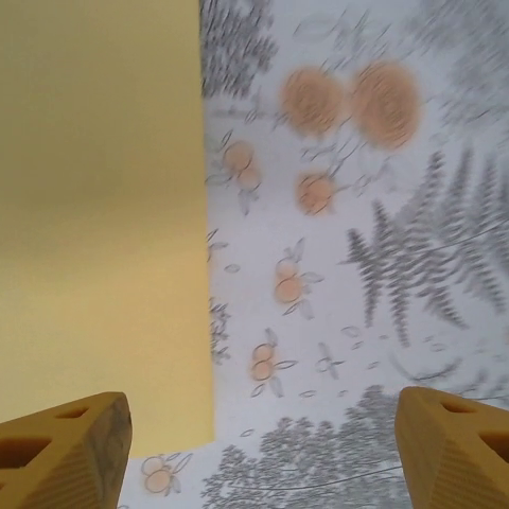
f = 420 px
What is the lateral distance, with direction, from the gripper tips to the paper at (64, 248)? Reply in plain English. The lateral move that lines the hand up with the paper at (64, 248) is 7.0 cm to the left.
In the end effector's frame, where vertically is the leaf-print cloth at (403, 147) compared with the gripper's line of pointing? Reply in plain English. Aligning the fingers with the leaf-print cloth, as seen in the wrist camera, takes a vertical move of 3.2 cm up.
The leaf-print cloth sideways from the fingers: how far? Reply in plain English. Seen from the wrist camera, the leaf-print cloth is offset from the fingertips by 6.9 cm to the right.
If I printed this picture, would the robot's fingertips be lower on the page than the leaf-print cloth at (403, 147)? Yes.
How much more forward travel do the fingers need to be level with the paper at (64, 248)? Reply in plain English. In the gripper's forward direction, the gap from the tips to the paper at (64, 248) measures 6.4 cm.
